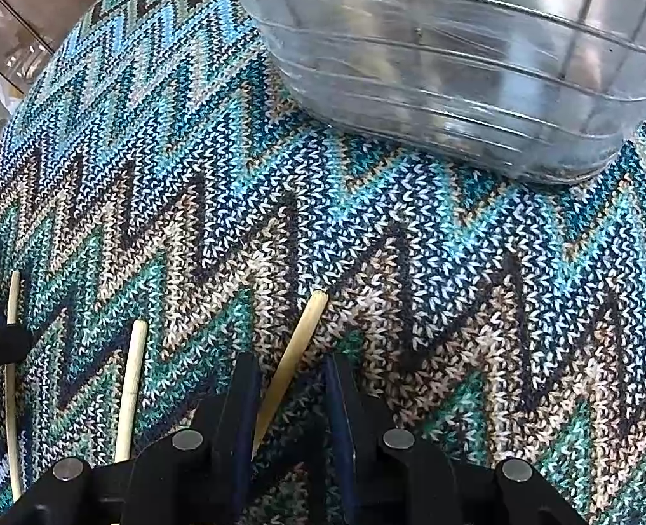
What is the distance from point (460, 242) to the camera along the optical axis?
0.385ft

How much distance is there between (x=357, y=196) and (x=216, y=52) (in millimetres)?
106

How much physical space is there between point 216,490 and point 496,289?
0.093 metres

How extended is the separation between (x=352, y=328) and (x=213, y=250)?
56 millimetres

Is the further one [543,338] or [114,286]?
[114,286]

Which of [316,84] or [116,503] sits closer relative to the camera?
[116,503]

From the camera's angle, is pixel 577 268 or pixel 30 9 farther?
pixel 30 9

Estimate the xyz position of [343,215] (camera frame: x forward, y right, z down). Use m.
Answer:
(0.127, 0.007, -0.015)

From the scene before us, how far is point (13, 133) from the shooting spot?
175 millimetres

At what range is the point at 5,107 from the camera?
1.944ft

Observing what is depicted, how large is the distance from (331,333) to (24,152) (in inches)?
7.92

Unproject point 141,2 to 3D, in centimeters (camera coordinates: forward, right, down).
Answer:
(20.0, -11.8, -17.7)

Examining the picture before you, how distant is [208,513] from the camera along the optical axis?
0.061m

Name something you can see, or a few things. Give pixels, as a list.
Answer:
- clear liner (471, 54)

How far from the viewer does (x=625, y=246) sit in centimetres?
10.5

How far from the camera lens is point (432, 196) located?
0.404ft

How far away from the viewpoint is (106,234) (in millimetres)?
145

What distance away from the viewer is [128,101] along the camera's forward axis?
16.7 cm
